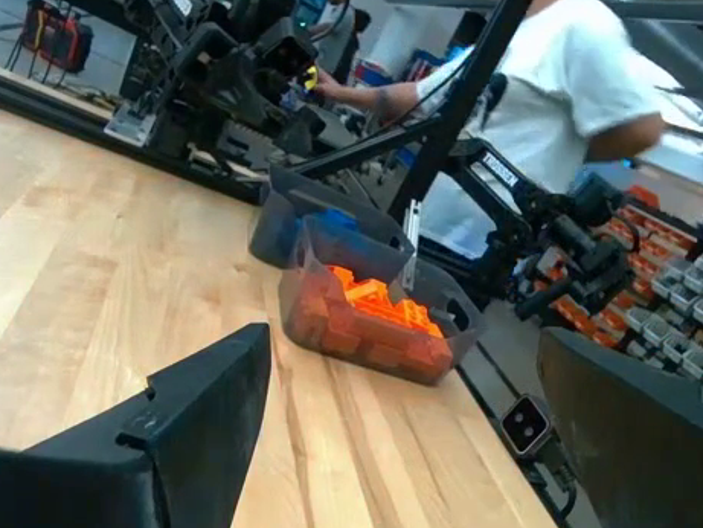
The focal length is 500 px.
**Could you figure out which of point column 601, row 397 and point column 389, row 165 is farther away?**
Point column 389, row 165.

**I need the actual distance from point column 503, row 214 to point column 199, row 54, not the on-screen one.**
48.7 centimeters.

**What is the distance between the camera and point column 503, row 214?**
75.7 centimeters.

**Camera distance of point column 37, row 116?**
57.8 centimeters.

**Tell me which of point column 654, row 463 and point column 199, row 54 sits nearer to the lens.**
Point column 654, row 463.

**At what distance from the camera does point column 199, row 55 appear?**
49.0 centimeters.

